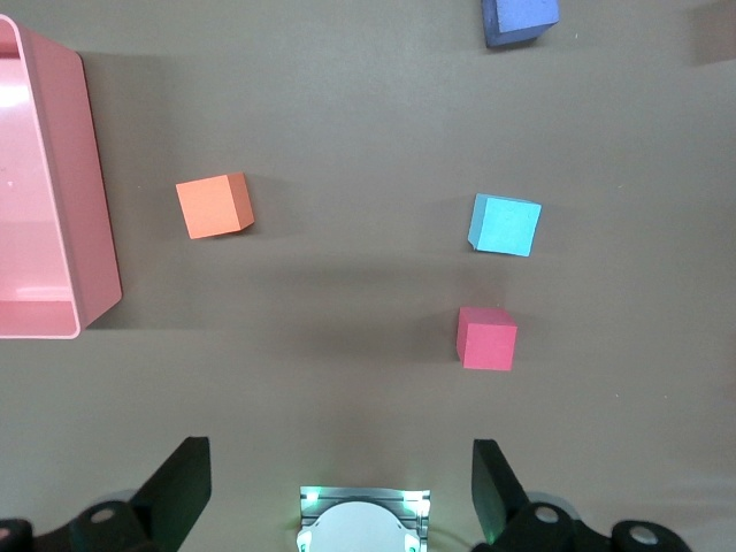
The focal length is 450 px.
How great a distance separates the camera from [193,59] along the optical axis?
50.3 centimetres

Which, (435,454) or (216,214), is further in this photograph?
(435,454)

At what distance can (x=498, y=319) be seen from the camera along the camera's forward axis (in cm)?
54.7

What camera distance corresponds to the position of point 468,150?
52.6 cm

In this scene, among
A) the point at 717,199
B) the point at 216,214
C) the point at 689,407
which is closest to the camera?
the point at 216,214

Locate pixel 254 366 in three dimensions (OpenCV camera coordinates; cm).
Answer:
(-16.0, 11.7, 60.9)

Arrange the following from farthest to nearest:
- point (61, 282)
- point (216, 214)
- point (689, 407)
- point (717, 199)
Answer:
1. point (689, 407)
2. point (61, 282)
3. point (717, 199)
4. point (216, 214)

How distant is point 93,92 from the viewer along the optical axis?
0.515 metres

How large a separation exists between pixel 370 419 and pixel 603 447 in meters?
0.337

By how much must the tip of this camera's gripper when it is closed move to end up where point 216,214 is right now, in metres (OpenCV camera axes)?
(-0.162, -0.136, 0.330)

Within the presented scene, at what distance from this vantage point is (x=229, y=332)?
596mm

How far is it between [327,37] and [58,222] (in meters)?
0.346

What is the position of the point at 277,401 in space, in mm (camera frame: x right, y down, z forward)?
(-131, 169, 623)

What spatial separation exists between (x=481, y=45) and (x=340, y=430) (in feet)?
1.719

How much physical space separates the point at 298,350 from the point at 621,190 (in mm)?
454

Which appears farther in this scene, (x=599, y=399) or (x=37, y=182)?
(x=599, y=399)

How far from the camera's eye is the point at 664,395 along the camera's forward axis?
24.04 inches

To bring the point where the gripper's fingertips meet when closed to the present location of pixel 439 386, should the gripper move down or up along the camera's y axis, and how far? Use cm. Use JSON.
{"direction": "down", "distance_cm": 8.4}

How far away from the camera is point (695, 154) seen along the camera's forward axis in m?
0.523

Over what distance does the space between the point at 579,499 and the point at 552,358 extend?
0.790 ft

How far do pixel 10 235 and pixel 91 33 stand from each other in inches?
10.61

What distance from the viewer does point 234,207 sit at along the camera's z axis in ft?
1.616

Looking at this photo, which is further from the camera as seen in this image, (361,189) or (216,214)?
(361,189)

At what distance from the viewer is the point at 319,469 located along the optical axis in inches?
25.72

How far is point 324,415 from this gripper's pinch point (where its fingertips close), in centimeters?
48.4

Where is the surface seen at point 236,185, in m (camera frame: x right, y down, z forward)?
(-0.155, -0.109, 0.509)

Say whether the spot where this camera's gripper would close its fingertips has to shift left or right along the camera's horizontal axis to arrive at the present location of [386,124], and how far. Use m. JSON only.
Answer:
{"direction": "right", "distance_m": 0.028}
